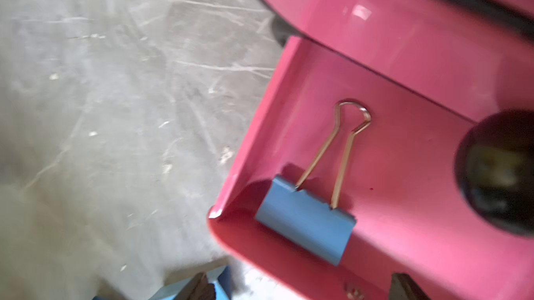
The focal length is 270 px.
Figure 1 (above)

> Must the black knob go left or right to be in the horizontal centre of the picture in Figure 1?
Left.
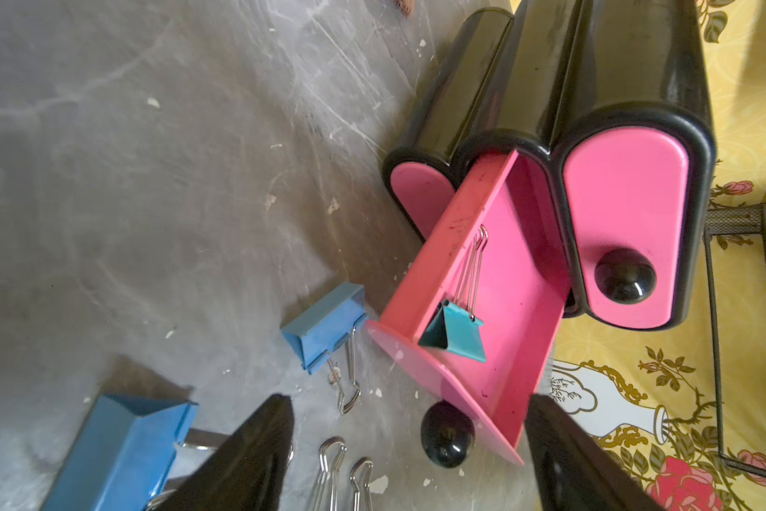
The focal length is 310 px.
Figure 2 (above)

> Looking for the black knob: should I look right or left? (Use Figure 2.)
Right.
